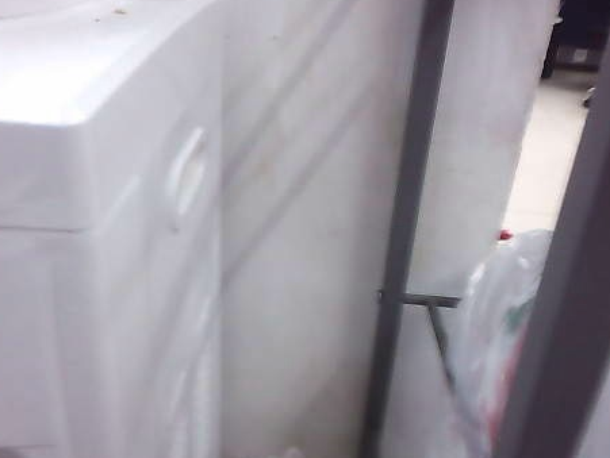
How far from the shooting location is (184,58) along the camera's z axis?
335 millimetres

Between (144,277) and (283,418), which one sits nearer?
(144,277)

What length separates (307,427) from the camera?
0.664 metres

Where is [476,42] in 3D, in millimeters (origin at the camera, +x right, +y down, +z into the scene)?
(129, -140, 461)

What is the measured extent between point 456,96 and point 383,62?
6.4 centimetres

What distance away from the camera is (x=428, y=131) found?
472mm

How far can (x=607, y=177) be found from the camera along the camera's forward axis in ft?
0.478

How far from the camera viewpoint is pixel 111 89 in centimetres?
22.3

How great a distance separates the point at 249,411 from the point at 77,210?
0.493 meters

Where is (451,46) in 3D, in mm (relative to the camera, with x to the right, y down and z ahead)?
(110, -138, 463)

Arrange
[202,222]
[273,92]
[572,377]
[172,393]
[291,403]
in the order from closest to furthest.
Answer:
1. [572,377]
2. [172,393]
3. [202,222]
4. [273,92]
5. [291,403]

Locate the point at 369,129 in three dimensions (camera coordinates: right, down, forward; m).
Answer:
(0.053, -0.082, 0.500)

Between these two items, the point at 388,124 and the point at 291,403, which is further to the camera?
the point at 291,403

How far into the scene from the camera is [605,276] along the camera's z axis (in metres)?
0.157

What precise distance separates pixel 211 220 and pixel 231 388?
23.3cm

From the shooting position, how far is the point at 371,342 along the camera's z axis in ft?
1.976

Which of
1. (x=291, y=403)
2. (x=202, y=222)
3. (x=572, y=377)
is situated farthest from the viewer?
(x=291, y=403)

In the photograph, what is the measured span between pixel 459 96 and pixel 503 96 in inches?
1.35

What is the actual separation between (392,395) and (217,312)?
0.194 m

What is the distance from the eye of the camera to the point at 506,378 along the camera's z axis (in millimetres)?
345

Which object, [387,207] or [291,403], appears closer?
[387,207]

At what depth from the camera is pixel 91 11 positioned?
1.020 ft

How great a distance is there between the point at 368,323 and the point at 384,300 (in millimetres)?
48
